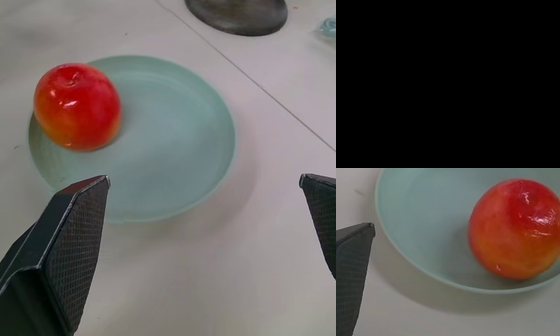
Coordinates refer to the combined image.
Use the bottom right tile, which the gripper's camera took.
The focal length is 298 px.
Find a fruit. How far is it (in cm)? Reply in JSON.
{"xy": [517, 229], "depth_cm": 19.8}
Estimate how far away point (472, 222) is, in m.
0.222
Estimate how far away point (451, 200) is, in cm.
27.8
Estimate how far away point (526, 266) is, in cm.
20.6
